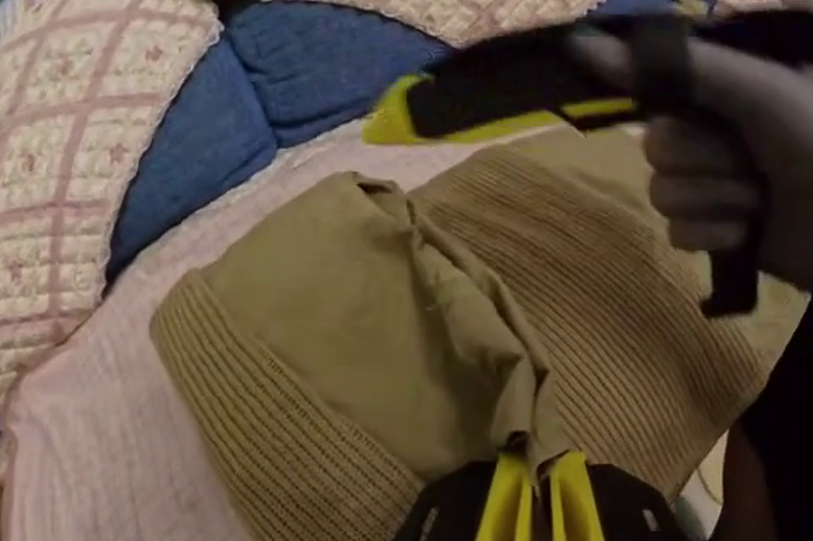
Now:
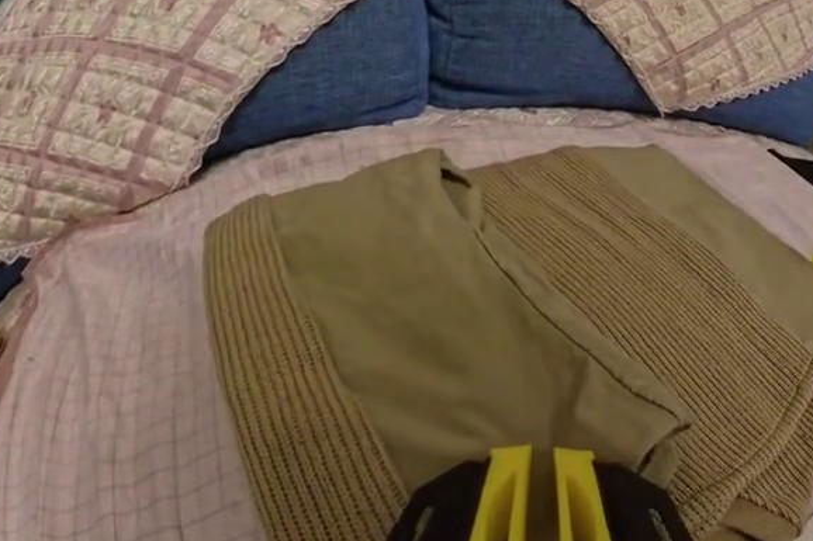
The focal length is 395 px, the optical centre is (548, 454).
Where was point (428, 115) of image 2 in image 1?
[281, 158]
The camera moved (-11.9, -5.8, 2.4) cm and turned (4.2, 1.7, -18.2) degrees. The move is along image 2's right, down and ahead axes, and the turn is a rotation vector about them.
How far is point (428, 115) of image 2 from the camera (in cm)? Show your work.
Same point in image 1: (281, 158)
Lens distortion: too large to triangulate
Depth by eye: about 51.7 cm
